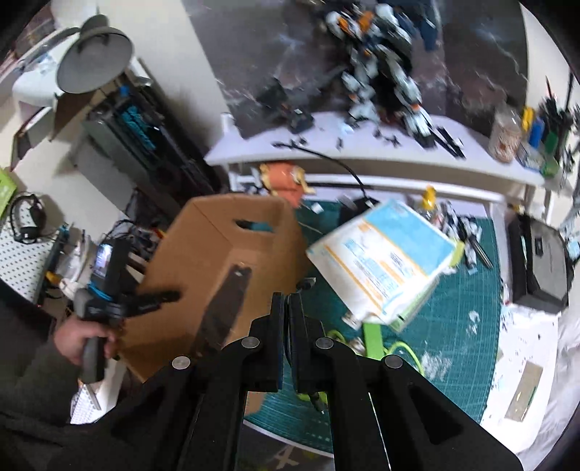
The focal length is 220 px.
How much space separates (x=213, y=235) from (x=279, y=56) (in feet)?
1.16

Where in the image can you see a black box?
(544, 261)

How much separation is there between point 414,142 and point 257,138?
0.988ft

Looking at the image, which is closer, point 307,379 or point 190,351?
point 307,379

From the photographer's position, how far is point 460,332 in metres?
0.25

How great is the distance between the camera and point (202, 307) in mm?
400

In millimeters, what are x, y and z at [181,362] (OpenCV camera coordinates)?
(-36, 42, 64)

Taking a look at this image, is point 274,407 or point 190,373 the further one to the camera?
point 274,407

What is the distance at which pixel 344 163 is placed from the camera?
42.9 centimetres

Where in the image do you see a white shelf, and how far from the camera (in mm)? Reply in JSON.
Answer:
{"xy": [363, 156], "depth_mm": 315}

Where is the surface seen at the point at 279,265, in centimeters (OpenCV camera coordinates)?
(-0.7, 2.8, 27.0)

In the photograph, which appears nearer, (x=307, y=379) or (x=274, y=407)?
(x=307, y=379)

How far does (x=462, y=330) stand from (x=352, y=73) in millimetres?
443

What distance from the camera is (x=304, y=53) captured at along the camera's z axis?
0.29m

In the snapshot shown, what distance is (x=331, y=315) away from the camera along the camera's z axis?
34.2cm

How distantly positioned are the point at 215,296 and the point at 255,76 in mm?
431

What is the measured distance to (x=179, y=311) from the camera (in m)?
0.35

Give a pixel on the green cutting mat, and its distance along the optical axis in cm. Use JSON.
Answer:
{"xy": [468, 312], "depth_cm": 25.6}

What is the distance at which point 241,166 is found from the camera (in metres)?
0.56

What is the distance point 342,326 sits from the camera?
326 millimetres
